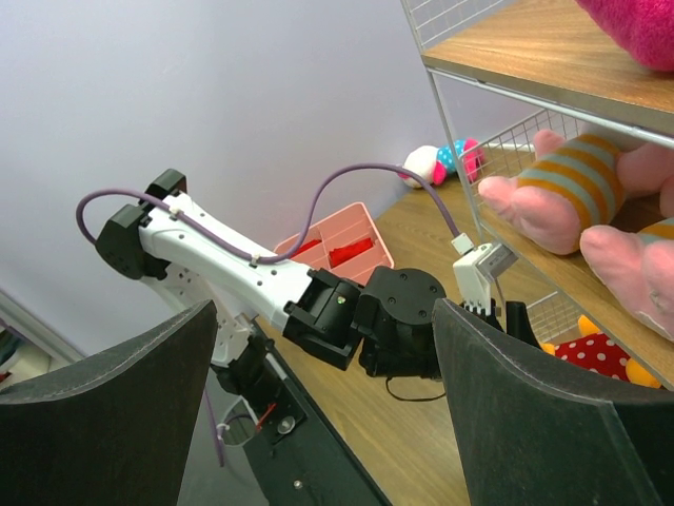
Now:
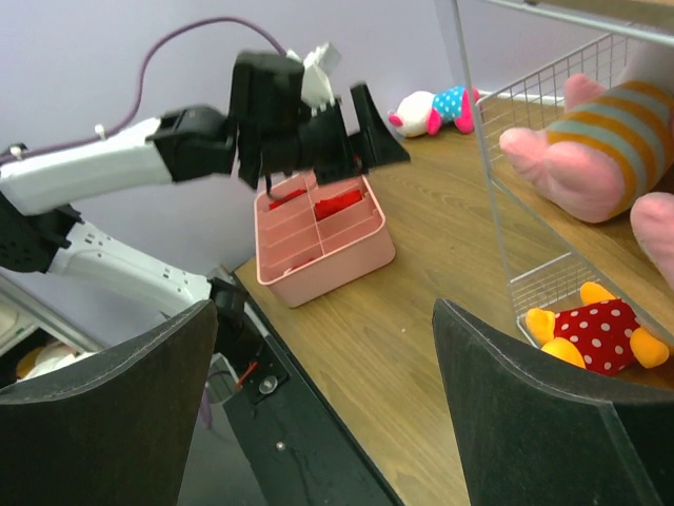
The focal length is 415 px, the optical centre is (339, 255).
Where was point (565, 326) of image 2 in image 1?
[564, 357]
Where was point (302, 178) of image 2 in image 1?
[317, 229]
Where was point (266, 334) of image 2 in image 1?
[285, 377]
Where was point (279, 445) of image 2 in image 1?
[297, 483]
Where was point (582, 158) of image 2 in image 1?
[539, 199]
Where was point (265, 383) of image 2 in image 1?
[284, 423]
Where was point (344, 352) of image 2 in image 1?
[359, 392]
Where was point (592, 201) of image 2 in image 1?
[555, 236]
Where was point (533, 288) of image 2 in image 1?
[534, 322]
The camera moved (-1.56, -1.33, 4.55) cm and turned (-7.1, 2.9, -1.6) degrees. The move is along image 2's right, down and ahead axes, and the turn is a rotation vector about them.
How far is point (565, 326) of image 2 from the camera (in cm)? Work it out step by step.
Same point in image 1: (564, 357)
Lens distortion: small
Corrected for the turn = (564, 357) rotated by (7.1, -2.9, 1.6) degrees = (531, 308)
Disparity in x = 531 - 565 = -34 px
Pixels from centre = 531 - 339 = 192 px
Depth = (focal length * move right - pixels from centre * move ahead) / disparity = (415 * (-1.56) - 192 * 4.55) / (-34) = (-647.4 - 873.6) / (-34) = -1521 / (-34) = 44.7 cm
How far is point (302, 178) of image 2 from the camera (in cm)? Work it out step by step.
Same point in image 1: (317, 229)
Lens distortion: small
Corrected for the turn = (317, 229) rotated by (7.1, -2.9, 1.6) degrees = (297, 176)
Disparity in x = 297 - 302 = -5 px, too small to triangulate
Depth by eye: about 89.2 cm
